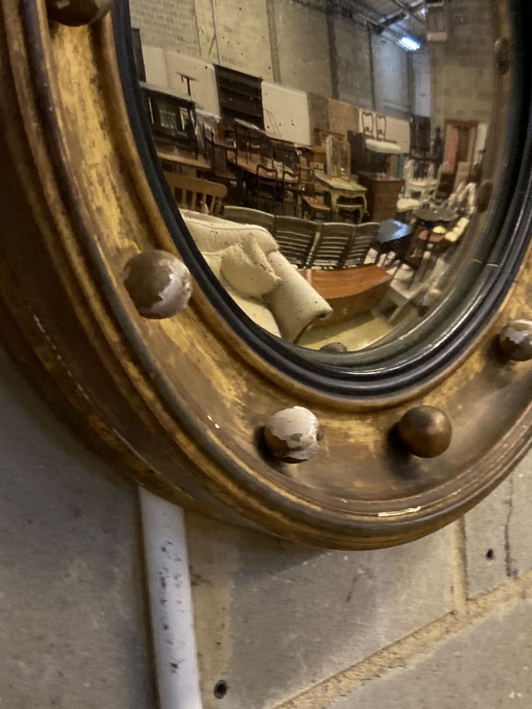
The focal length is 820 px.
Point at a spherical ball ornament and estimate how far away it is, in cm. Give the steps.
Pixel: (157, 283)
Edge pixels: (135, 256), (179, 311)
Span in the image = √((179 − 135)² + (311 − 256)²) = 70 px
Real span ≈ 3.5 cm
Distance = focal length × real span ÷ span in the image = 820 × 3.5 ÷ 70 = 41.0 cm
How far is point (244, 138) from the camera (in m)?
0.492
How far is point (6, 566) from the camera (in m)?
0.443
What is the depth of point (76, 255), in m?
0.393
